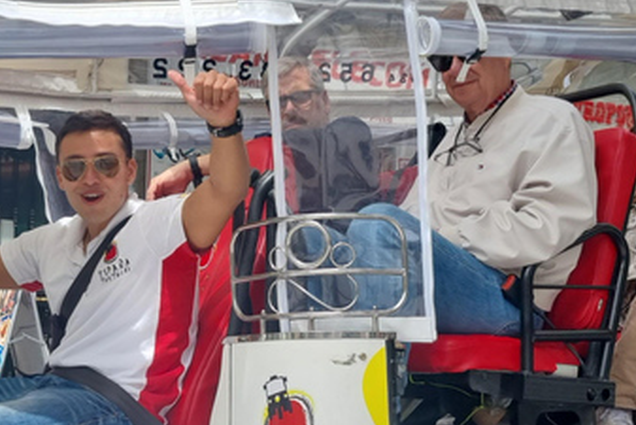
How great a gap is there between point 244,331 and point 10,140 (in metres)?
1.66

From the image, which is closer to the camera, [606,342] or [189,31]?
[189,31]

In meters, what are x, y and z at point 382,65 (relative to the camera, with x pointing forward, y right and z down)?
(3.94, 0.19, -0.43)

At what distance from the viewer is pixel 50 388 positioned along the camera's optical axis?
3.99 m

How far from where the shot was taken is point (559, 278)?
4.36m

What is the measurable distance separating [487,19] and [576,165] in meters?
0.57

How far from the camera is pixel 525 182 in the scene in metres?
4.27

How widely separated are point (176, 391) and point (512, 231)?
117cm

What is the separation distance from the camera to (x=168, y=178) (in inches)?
210

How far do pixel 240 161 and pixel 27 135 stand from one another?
165 cm

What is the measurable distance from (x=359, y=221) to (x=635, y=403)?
54.4 inches

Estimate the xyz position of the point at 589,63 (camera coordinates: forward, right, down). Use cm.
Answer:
(503, 101, -55)

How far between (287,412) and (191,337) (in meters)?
0.62

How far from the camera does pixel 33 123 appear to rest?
526cm

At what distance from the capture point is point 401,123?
398 cm

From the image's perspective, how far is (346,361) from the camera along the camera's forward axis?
11.8ft

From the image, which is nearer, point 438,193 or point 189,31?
point 189,31

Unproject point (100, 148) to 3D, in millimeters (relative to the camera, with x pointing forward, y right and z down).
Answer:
(4257, -701, -207)

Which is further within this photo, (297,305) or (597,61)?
(597,61)

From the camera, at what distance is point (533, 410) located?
415 cm

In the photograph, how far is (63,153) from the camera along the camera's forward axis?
14.1ft
